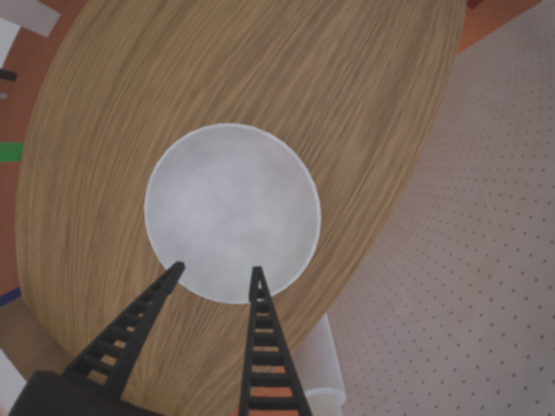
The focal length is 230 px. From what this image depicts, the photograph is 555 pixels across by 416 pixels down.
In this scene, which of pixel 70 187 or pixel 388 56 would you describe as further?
pixel 70 187

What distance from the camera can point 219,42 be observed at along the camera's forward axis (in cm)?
21.5

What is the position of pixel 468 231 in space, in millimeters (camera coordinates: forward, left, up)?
(436, -499, -62)

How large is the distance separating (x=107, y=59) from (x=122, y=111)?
11.1cm

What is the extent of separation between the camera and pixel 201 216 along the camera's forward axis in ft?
0.79

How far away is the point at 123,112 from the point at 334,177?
0.927 ft

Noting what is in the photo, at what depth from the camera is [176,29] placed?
0.21 m

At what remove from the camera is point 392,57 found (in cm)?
20.7

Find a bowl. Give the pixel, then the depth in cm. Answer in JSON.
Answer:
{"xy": [232, 211], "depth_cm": 24.0}

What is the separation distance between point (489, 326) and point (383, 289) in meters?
0.44

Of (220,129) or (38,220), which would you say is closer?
(220,129)

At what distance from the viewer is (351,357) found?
0.61 metres

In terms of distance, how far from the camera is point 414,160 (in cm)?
22.5

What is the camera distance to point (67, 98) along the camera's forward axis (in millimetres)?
231

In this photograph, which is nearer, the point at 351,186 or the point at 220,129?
the point at 220,129

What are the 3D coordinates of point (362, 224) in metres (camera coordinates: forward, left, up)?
(0.239, -0.095, -0.018)

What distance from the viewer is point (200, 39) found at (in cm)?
21.5

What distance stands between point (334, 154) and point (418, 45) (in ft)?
0.67
